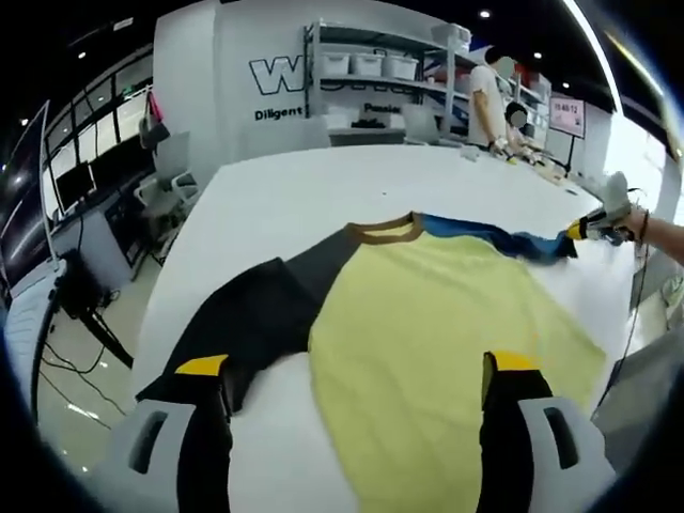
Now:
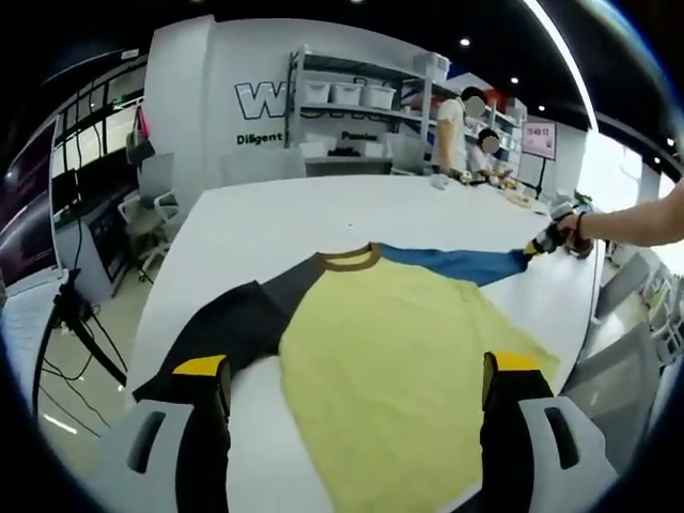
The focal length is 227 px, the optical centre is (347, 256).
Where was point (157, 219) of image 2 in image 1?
[175, 200]
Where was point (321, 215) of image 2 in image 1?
[350, 184]
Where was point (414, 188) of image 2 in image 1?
[444, 159]
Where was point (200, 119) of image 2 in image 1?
[214, 97]
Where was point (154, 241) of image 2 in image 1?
[173, 221]
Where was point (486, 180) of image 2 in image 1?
[519, 153]
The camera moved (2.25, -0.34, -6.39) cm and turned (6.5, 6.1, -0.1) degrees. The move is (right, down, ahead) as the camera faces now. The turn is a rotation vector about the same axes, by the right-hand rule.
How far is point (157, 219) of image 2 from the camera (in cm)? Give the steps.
Match in image 1: (175, 200)
Lens distortion: too large to triangulate
Depth ≈ 132.7 cm
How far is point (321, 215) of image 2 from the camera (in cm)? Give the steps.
Match in image 1: (350, 184)
Lens distortion: small
Corrected for the turn = (350, 184) rotated by (-6.5, -6.1, 0.1) degrees = (326, 211)
Parallax in x = 326 - 321 = 5 px, too small to triangulate
Depth ≈ 64.4 cm
